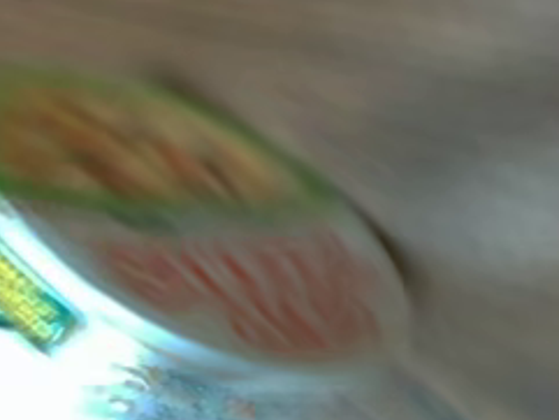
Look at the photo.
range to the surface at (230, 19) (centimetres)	20.1
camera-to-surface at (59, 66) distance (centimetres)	22.3
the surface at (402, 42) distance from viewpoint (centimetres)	18.3
